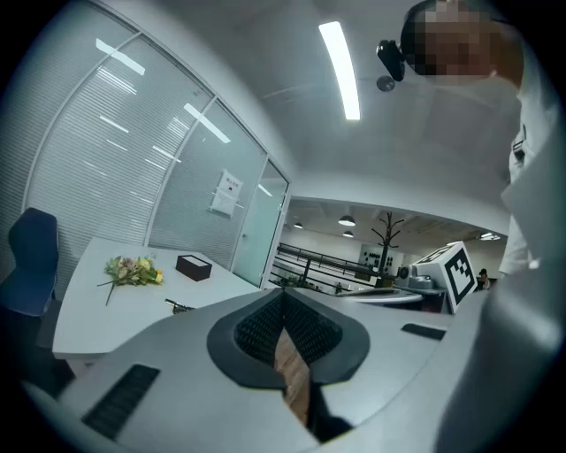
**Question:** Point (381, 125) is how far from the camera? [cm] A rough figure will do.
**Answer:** Approx. 170 cm.

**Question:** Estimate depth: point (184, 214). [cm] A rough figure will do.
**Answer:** Approx. 113 cm.

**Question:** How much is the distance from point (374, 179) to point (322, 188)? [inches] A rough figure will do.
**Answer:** Approx. 41 in.

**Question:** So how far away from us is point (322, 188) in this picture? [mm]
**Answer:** Approx. 2676 mm.

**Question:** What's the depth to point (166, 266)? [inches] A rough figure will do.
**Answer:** Approx. 27 in.

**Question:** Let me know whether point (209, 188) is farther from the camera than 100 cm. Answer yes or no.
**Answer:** Yes.

